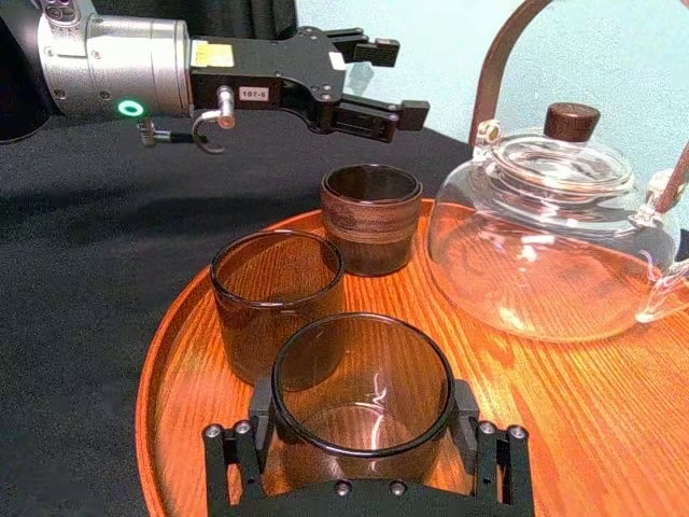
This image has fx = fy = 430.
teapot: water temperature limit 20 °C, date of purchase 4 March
Given pixel x=550, y=94 and pixel x=53, y=141, return the one farther from the camera. Answer: pixel x=53, y=141
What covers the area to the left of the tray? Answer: A dark, black cloth
Which has the larger distance to the camera, the tray near x=178, y=345 or pixel x=351, y=285? Answer: pixel x=351, y=285
Of the two, pixel x=389, y=136 and the teapot near x=549, y=238, which one is farther back? Answer: pixel x=389, y=136
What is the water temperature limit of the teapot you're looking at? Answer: 20 °C
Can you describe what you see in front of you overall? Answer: A round wooden tray holds a clear teapot with a brown handle and three dark, see-through cups, one of which sits between my gripper's fingers. Another robot arm with a black gripper reaches in from the upper left. Behind them are a dark cloth and a pale blue wall.
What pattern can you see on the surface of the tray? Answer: Wood grain
